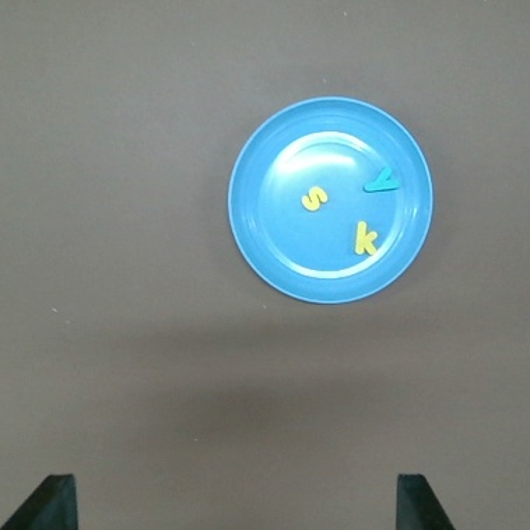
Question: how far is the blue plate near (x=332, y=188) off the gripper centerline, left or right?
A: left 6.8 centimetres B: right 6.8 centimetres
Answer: B

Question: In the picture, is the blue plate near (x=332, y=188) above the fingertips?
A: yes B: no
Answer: A

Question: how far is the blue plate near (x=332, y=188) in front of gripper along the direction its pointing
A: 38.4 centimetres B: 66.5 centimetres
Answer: A

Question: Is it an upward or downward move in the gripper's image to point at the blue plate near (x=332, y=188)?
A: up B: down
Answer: A

